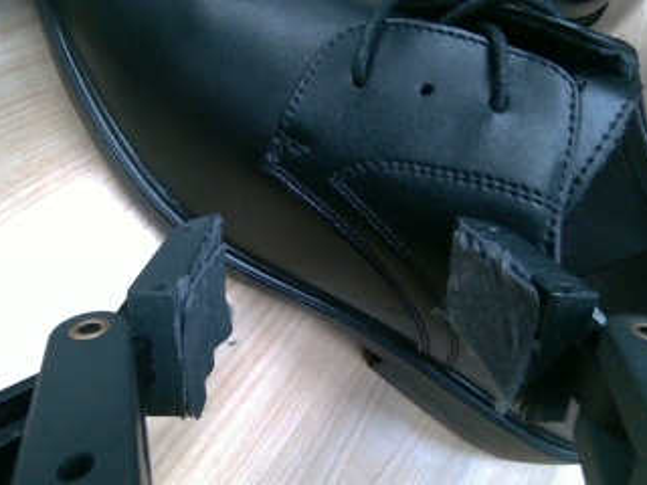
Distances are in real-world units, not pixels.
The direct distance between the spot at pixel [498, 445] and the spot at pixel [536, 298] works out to 11.5 cm.
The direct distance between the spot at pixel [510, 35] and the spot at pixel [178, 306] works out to 9.1 cm.
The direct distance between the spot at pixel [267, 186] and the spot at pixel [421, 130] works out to 4.5 cm.
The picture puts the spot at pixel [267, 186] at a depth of 12.5 cm.
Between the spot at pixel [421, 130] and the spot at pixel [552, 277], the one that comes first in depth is the spot at pixel [552, 277].
